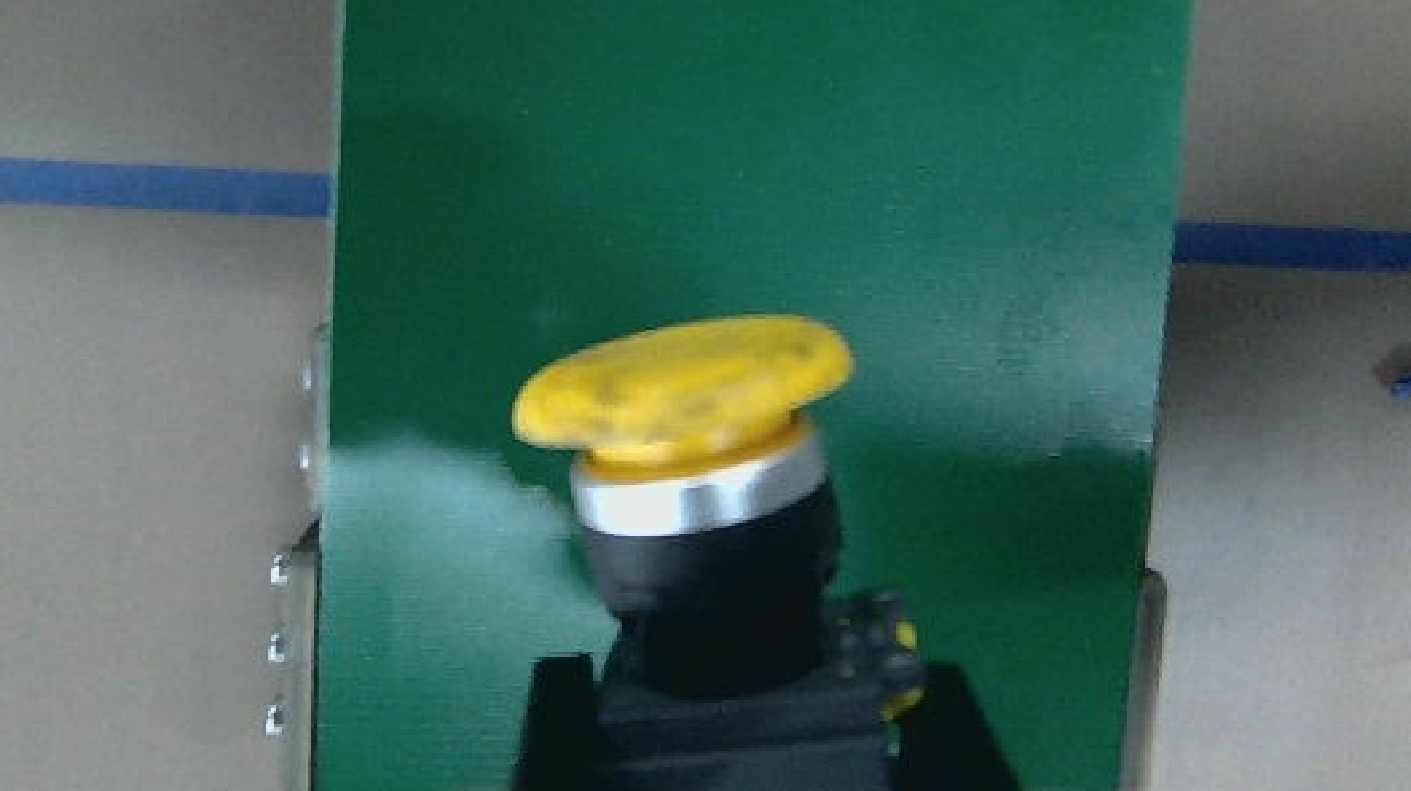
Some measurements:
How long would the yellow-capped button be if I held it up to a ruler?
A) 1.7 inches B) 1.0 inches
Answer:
A)
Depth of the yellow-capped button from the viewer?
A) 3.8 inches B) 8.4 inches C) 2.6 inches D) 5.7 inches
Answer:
D)
